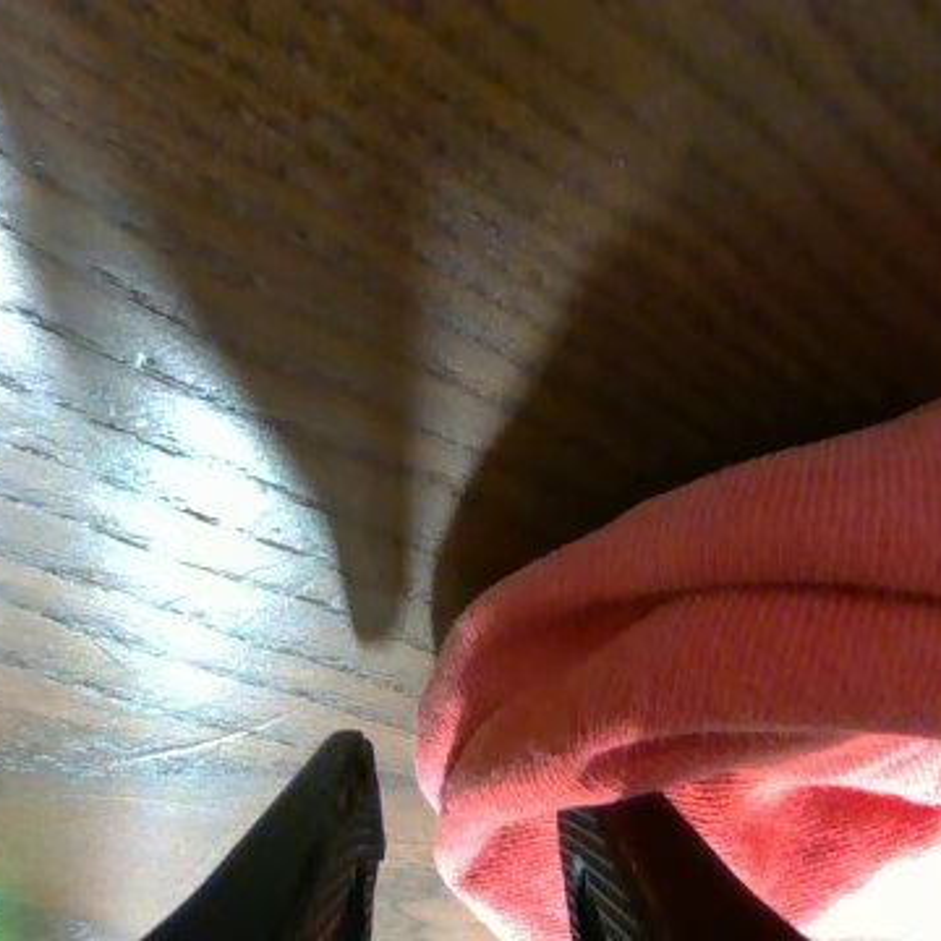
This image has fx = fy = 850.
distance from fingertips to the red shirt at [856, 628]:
4.6 centimeters
